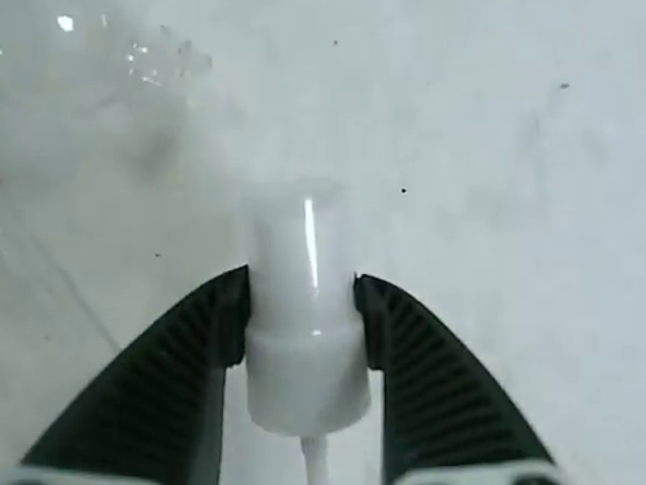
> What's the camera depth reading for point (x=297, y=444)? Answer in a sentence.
Point (x=297, y=444) lies at roughly 188 mm from the camera.
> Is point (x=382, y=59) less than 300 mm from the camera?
yep
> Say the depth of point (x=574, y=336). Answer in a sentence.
The estimated depth of point (x=574, y=336) from the camera is 186 mm.
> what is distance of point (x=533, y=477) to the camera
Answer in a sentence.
Along the camera's viewing axis, point (x=533, y=477) is 78 mm out.
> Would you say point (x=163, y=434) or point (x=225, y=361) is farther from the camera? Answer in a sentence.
From the camera's viewpoint, the farther of point (x=163, y=434) and point (x=225, y=361) is point (x=225, y=361).
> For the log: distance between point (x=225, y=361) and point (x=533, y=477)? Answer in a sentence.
The direct distance between point (x=225, y=361) and point (x=533, y=477) works out to 60 mm.
